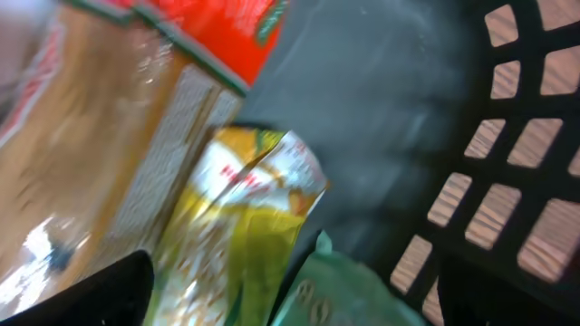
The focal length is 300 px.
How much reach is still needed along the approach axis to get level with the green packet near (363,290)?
1.0 in.
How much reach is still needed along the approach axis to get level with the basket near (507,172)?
1.5 in.
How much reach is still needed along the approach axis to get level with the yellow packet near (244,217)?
1.0 in.
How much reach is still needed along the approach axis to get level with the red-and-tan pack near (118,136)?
1.0 in.
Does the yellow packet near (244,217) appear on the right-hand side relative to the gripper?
no
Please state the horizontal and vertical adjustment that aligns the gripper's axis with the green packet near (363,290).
It's 1.3 in right and 1.5 in down in the gripper's frame.
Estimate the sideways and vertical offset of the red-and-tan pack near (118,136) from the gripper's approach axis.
It's 2.4 in left and 1.4 in up.
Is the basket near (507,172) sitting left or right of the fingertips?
Right, as far as I can tell.
